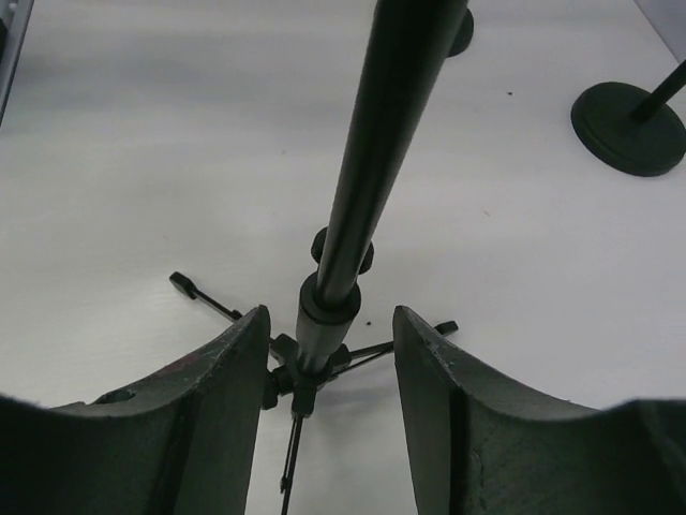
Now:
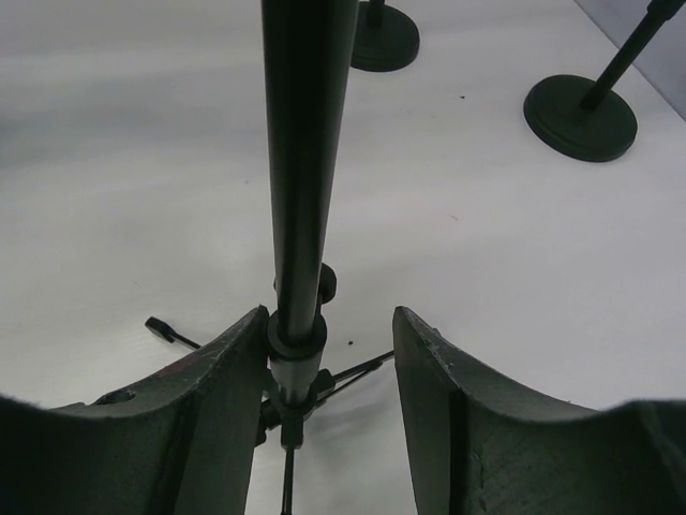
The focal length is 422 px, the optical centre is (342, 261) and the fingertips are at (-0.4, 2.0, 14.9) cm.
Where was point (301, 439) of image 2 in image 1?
[312, 408]
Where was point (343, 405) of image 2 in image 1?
[354, 383]
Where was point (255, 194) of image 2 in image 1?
[291, 167]
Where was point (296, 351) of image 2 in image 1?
[328, 315]
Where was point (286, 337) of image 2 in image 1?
[322, 301]
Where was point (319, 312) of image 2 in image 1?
[356, 281]
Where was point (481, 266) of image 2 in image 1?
[509, 265]
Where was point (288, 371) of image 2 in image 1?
[315, 336]
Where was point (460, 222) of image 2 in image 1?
[492, 218]
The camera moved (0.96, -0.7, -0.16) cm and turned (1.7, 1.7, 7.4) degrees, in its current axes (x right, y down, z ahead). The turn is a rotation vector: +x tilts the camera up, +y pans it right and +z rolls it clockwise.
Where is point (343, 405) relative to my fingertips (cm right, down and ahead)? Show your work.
In image 1: (354, 383)
Lens distortion: small
With the camera's turn undone = (354, 383) rotated by (-1.7, -1.7, -7.4) degrees = (358, 395)
Parallax in x = 358 - 343 = 15 px
Pixels from centre = 358 - 342 = 16 px
Depth = (focal length × move right - pixels from centre × move ahead) / parallax = (422 × 0.96 - 16 × (-0.16)) / 15 = (405.12 - (-2.56)) / 15 = 407.68 / 15 = 27.2 cm
Right of the camera = (x - centre x) × depth / focal length = (343 - 342) × 27.2 / 422 = 0.1 cm
Down from the camera = (y - centre y) × depth / focal length = (405 - 261) × 27.2 / 422 = 9.3 cm
From the fingertips = (right, down, depth) - fingertips = (0.1, 9.3, 27.2) - (-0.4, 2.0, 14.9) = (0.5, 7.3, 12.3) cm
Between the fingers? no
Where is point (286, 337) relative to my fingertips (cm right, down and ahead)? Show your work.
In image 1: (322, 301)
Lens distortion: small
With the camera's turn undone = (322, 301) rotated by (-1.7, -1.7, -7.4) degrees = (316, 317)
Parallax in x = 316 - 286 = 30 px
Pixels from centre = 316 - 342 = -26 px
Depth = (focal length × move right - pixels from centre × move ahead) / parallax = (422 × 0.96 - (-26) × (-0.16)) / 30 = (405.12 - 4.16) / 30 = 400.96 / 30 = 13.4 cm
Right of the camera = (x - centre x) × depth / focal length = (286 - 342) × 13.4 / 422 = -1.8 cm
Down from the camera = (y - centre y) × depth / focal length = (337 - 261) × 13.4 / 422 = 2.4 cm
From the fingertips = (right, down, depth) - fingertips = (-1.8, 2.4, 13.4) - (-0.4, 2.0, 14.9) = (-1.4, 0.4, -1.5) cm
Between the fingers? yes
